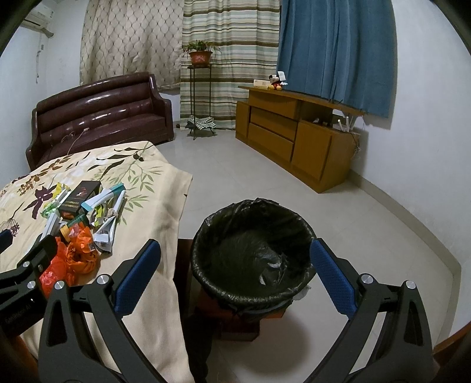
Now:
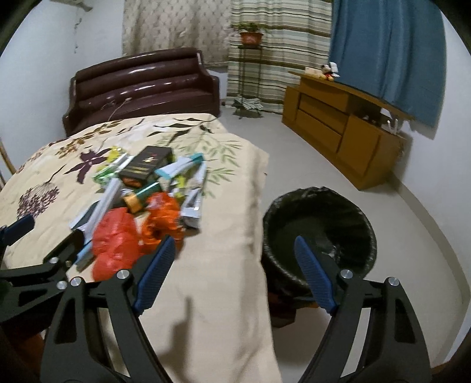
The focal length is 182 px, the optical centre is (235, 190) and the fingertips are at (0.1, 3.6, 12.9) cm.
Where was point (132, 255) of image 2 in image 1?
[60, 274]
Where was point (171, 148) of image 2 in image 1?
[101, 181]
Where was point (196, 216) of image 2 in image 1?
[108, 241]
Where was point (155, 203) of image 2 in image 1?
[74, 232]
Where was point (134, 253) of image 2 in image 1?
[62, 273]
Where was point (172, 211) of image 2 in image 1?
[85, 238]
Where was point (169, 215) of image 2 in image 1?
[83, 241]
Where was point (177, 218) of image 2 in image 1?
[89, 243]
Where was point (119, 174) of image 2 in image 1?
[58, 209]
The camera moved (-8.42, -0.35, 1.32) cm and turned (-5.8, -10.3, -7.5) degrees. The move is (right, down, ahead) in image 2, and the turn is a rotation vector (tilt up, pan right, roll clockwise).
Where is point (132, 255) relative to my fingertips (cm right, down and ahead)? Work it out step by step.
In image 1: (60, 274)
Lens distortion: too large to triangulate
Depth by eye ~ 13.2 cm
Right of the camera ~ -9.0 cm
Down from the camera ~ 5.7 cm
Offset = (right, down, depth) - fingertips = (-9.0, 5.7, 13.2) - (0.1, 3.6, 12.9) = (-9.1, 2.1, 0.3) cm
If I closed now, would that point be between the fingertips? no
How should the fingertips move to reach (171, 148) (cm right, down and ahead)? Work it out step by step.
In image 1: (101, 181)
Lens distortion: too large to triangulate
Depth by eye ~ 28.2 cm
Right of the camera ~ -10.6 cm
Down from the camera ~ -6.8 cm
Offset = (right, down, depth) - fingertips = (-10.6, -6.8, 28.2) - (0.1, 3.6, 12.9) = (-10.7, -10.4, 15.3) cm
If I closed now, would that point be between the fingertips? no
